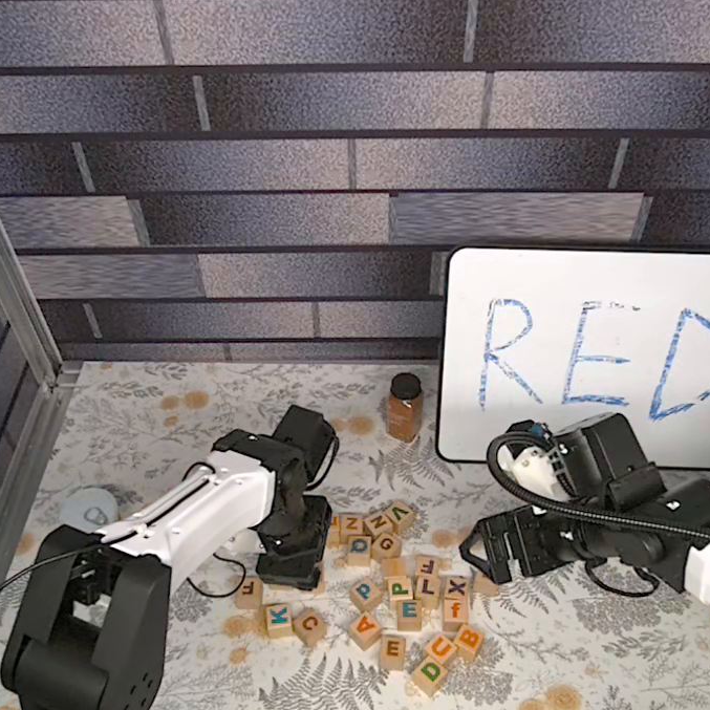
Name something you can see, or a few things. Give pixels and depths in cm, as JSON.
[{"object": "wooden block letter D", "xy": [428, 675], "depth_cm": 88.2}, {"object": "wooden block letter G", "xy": [309, 625], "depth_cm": 92.1}, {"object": "white dry-erase board", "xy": [683, 343], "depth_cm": 96.6}, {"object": "brown spice jar", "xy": [406, 405], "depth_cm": 107.9}]
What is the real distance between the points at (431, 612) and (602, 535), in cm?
34.5
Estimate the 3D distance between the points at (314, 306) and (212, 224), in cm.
20.2
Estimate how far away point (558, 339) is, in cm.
96.9
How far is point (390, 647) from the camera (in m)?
0.90
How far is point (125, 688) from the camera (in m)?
0.50
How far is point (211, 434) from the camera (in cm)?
115.1
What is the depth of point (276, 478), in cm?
68.2
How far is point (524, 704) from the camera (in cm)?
88.8
